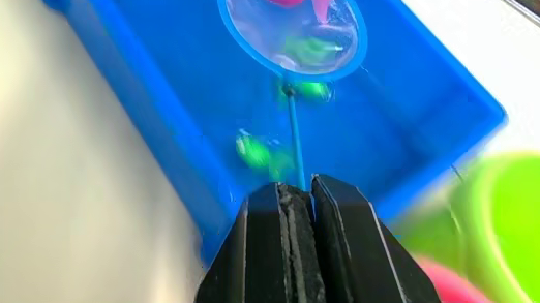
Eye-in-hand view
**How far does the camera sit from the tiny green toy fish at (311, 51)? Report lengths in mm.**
Maybe 191 millimetres.

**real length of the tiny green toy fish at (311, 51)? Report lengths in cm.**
Best guess, 2.8 centimetres.

